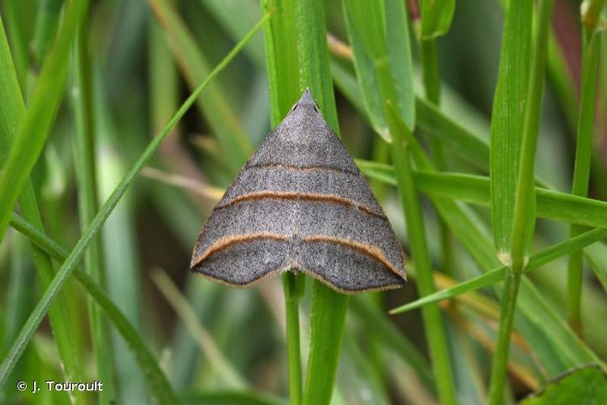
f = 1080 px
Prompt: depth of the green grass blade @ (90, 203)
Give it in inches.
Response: About 3.6 in.

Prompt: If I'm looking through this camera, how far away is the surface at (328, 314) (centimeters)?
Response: About 7.8 cm.

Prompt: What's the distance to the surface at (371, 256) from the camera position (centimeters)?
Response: About 8.0 cm.

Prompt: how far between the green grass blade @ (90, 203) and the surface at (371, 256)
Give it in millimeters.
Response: About 26 mm.

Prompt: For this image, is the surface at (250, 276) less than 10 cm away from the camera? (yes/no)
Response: Yes.

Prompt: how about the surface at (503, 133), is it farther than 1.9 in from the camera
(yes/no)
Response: Yes.

